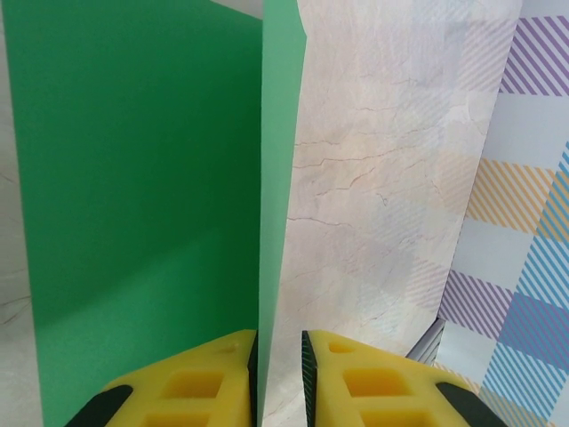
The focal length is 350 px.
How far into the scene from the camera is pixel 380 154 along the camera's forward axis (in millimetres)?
214

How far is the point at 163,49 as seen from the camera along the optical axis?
0.094m

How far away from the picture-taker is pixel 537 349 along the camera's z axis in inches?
18.99

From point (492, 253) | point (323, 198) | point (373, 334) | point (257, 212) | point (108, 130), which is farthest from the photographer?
point (492, 253)

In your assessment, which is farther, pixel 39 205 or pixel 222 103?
pixel 222 103

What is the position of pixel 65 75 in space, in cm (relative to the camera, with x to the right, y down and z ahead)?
(-4.9, -3.2, 7.9)

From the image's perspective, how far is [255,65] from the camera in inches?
4.73

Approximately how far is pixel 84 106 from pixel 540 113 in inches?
20.25

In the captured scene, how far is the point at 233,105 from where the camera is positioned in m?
0.118

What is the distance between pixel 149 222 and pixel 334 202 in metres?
0.107

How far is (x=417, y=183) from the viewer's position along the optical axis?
0.278 m

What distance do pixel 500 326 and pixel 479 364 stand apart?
78 mm

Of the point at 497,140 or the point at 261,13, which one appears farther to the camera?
the point at 497,140

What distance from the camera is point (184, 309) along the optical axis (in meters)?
0.127

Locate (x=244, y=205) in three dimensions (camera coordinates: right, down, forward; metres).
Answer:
(-0.013, -0.003, 0.136)

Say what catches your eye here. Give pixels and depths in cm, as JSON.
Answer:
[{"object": "broad panel", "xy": [143, 197], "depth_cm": 10.2}]

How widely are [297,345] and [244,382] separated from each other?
0.147 m

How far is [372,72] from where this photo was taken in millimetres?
179
